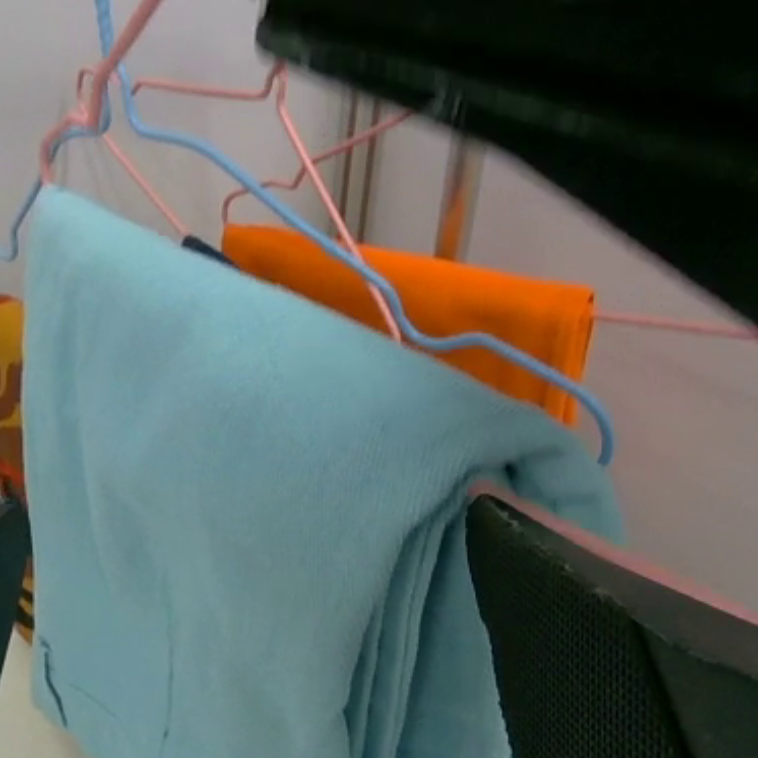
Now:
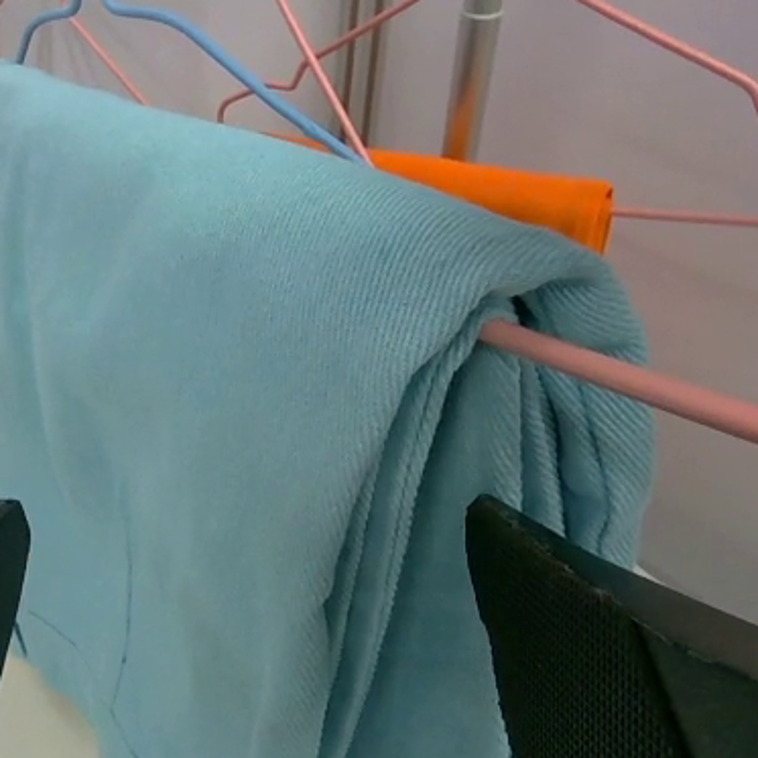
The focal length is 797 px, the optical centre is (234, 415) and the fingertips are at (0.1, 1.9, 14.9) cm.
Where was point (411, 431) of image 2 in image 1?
[411, 577]
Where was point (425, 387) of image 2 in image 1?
[420, 542]
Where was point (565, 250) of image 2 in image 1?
[539, 426]
